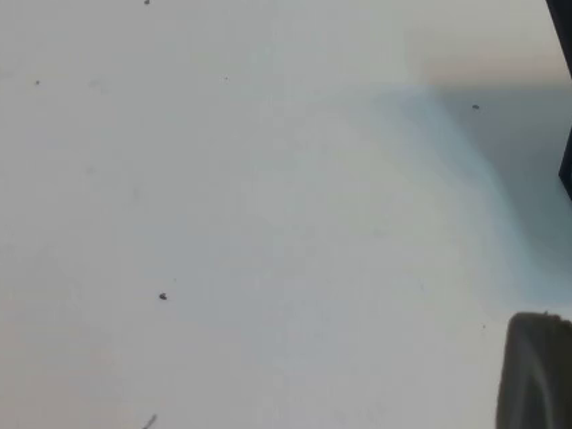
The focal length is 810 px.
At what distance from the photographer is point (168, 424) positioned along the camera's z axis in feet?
0.806

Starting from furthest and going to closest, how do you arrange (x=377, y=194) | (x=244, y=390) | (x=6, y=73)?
(x=6, y=73) > (x=377, y=194) > (x=244, y=390)

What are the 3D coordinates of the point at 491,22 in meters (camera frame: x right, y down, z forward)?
(0.103, -0.097, 0.417)

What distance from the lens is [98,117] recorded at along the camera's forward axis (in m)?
0.359

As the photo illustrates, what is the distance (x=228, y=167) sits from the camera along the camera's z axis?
33.4 cm

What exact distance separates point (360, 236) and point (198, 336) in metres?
0.074

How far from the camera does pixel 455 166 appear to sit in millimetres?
334

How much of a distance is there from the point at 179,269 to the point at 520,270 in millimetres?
120

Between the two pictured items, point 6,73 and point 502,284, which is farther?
point 6,73

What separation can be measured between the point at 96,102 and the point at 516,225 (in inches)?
7.45

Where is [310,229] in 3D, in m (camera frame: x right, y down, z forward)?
(0.009, 0.006, 0.307)

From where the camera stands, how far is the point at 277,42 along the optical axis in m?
0.404

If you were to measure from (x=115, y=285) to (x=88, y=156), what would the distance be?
0.076 meters

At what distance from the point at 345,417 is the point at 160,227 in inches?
4.13

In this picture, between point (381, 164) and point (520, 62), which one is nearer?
point (381, 164)

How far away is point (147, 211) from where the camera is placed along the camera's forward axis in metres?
0.314

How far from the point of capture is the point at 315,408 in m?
0.250

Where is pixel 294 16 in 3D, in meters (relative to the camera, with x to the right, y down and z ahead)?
(0.004, -0.102, 0.422)

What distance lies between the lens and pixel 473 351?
10.46 inches

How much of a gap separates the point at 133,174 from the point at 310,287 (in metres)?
0.093

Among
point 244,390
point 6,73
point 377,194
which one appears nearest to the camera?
point 244,390

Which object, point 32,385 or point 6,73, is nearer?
point 32,385

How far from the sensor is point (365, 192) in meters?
0.322
